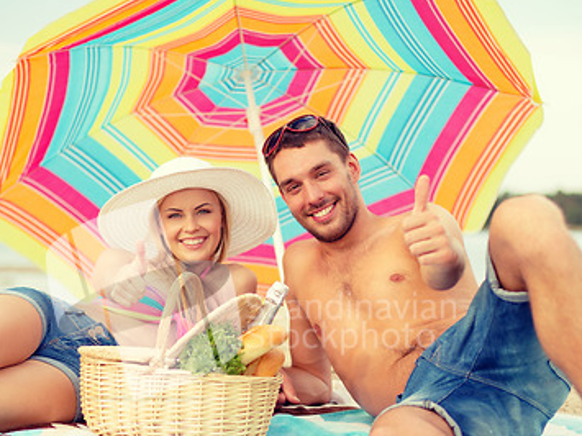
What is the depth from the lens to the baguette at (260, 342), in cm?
243.6
